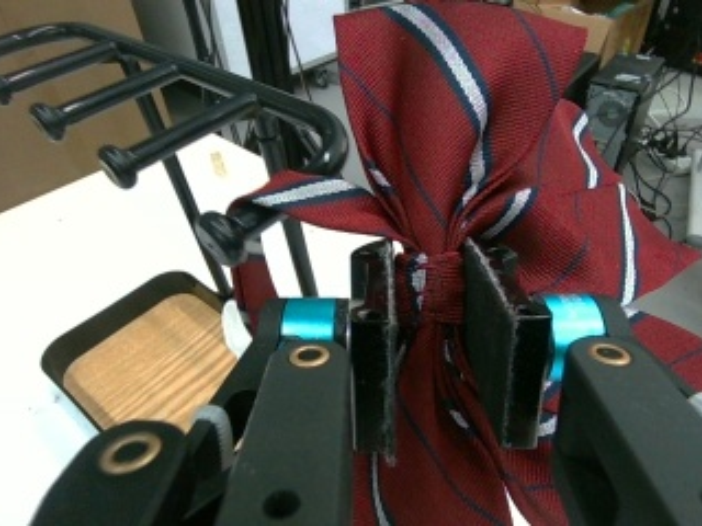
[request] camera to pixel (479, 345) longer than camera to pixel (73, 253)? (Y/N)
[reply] N.
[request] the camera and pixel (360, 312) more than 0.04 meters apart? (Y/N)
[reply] Y.
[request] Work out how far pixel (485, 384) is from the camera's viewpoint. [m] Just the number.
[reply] 0.090
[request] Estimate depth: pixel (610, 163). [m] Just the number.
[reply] 1.414
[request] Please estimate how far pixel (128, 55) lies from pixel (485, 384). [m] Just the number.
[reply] 0.190
